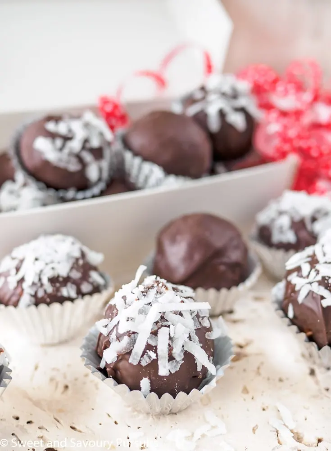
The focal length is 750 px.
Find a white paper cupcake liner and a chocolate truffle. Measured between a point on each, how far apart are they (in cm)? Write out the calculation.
White paper cupcake liner: at (152, 398), depth ≈ 20.5 cm
Chocolate truffle: at (156, 337), depth ≈ 20.4 cm
Offset across the image ≈ 1.7 cm
Depth offset = 20.5 - 20.4 = 0.1 cm
Distance = √(offset across the image² + depth offset²) = √(1.7² + 0.1²) = 1.7 cm
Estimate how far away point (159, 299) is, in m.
0.207
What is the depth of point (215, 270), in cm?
25.1
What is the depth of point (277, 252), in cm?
27.3
